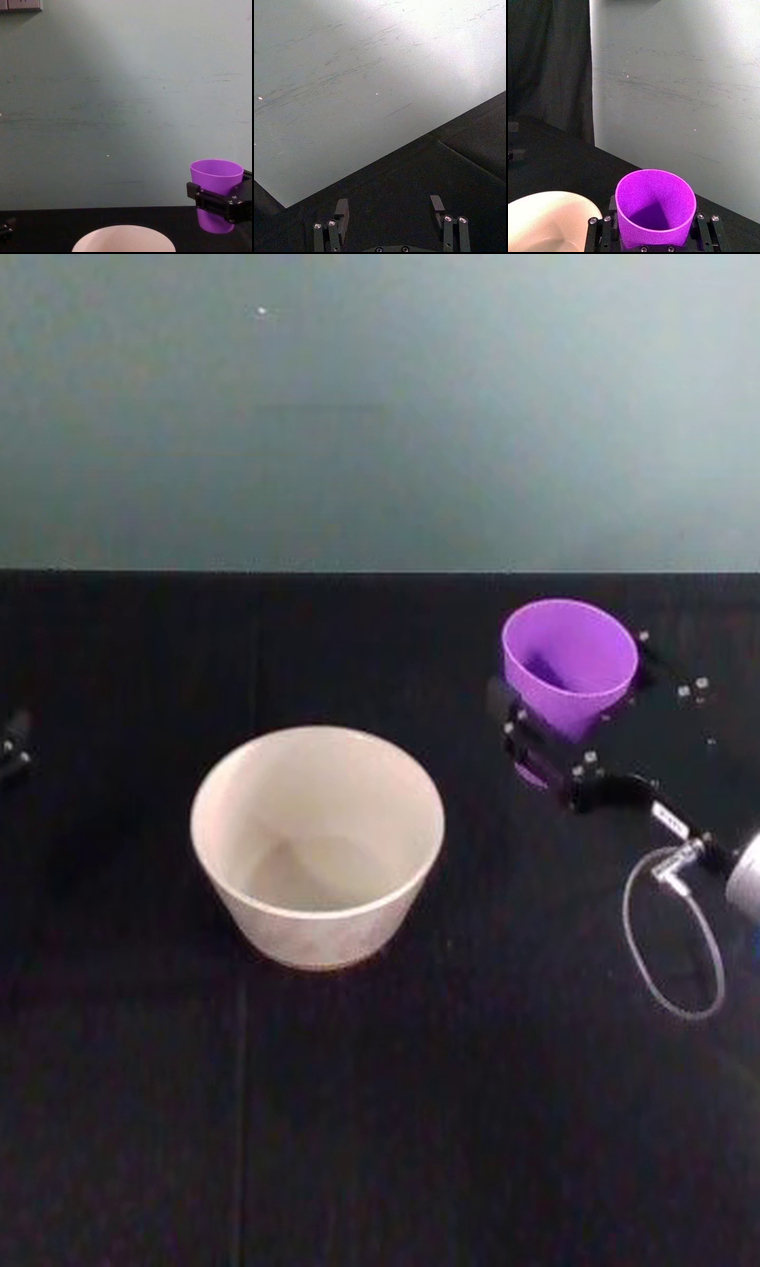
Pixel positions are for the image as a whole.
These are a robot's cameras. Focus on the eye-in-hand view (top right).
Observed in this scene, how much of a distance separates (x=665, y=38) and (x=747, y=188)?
1.913 ft

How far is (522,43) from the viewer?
2.562 ft

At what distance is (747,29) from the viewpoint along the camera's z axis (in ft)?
1.885

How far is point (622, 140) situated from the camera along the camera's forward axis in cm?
95.8

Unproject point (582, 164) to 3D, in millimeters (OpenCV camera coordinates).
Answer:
(-129, 96, 523)

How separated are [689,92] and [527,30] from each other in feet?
2.121

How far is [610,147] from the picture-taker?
3.348 feet

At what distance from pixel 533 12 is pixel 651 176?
86.4 cm

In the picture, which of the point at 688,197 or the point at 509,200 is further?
the point at 509,200

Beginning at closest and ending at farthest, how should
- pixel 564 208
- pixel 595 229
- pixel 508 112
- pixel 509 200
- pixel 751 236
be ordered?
pixel 595 229 → pixel 564 208 → pixel 751 236 → pixel 509 200 → pixel 508 112

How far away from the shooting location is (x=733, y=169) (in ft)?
2.231

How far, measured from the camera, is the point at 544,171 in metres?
0.484

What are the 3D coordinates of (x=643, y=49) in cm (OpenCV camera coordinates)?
(3.8, -29.4, 79.4)

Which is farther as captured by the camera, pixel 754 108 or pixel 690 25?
pixel 690 25

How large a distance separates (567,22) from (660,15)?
0.381 m

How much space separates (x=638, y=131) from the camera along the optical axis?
888 millimetres

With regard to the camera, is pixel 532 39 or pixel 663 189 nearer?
pixel 663 189

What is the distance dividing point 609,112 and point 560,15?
1.452ft

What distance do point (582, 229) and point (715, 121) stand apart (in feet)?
1.793

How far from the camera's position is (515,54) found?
77.7 cm

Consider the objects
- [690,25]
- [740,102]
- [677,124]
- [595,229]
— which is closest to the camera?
[595,229]

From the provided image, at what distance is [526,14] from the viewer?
760mm

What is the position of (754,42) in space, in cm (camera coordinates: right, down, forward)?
(34.1, -23.6, 57.0)
